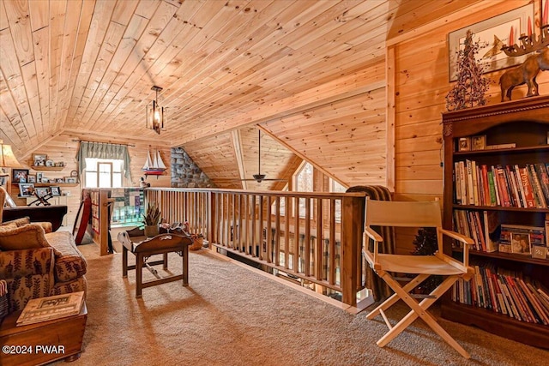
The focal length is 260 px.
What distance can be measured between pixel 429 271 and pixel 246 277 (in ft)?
5.72

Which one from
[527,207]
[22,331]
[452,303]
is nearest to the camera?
[22,331]

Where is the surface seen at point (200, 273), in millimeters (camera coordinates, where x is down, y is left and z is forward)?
(985, 811, 2855)

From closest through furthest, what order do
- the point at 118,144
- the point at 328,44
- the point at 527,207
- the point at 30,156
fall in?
the point at 527,207, the point at 328,44, the point at 30,156, the point at 118,144

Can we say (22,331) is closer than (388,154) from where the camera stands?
Yes

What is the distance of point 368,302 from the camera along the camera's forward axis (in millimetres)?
2207

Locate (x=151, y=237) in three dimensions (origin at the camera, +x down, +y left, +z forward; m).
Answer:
(0.52, 1.19, 2.53)

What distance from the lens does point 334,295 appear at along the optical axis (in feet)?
13.4

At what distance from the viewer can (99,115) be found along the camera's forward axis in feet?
15.3

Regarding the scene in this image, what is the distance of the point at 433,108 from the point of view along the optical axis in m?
2.17

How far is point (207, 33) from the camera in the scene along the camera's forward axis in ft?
7.16

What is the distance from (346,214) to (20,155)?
625 cm

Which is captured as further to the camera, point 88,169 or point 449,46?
point 88,169

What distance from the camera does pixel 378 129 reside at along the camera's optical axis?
11.2 feet

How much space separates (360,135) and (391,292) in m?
2.19

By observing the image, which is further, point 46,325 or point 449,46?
point 449,46

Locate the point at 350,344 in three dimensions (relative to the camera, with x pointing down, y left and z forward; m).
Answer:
(1.00, -0.47, 1.62)

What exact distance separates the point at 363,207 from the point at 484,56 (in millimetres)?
1413

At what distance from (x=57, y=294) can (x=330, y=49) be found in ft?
9.67

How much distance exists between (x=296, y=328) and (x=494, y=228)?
1529mm

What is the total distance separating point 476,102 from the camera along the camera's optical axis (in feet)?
5.81

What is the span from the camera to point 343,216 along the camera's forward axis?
2162 mm

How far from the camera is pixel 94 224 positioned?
13.8 feet
